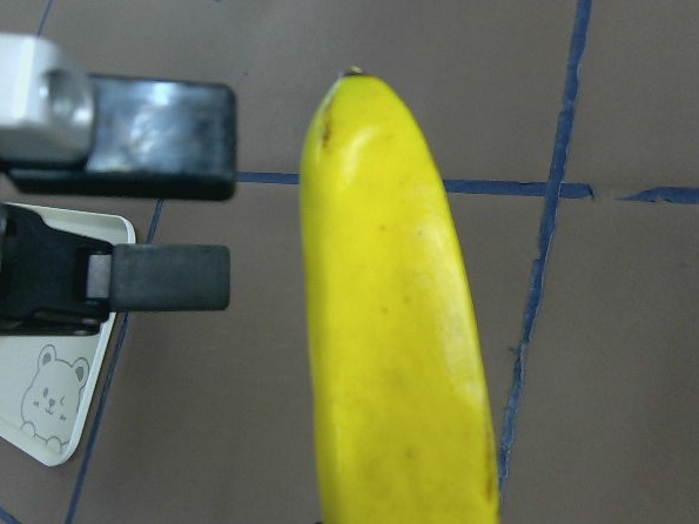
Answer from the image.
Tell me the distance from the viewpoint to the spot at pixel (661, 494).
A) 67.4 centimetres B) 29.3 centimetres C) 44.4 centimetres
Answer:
B
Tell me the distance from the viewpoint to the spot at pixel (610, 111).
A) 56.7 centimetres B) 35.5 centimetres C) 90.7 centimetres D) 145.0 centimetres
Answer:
B
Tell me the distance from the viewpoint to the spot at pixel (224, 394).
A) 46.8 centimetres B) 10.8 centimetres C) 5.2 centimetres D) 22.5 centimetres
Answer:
A
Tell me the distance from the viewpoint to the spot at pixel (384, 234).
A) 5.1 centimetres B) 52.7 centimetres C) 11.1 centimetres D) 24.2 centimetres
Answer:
C
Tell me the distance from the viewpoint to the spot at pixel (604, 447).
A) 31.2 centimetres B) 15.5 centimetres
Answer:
A
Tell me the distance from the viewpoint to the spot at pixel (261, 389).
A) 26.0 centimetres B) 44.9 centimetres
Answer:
B
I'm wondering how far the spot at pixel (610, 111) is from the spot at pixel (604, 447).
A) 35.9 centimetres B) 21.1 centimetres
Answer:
B
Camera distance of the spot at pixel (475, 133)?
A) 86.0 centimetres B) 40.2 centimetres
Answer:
B
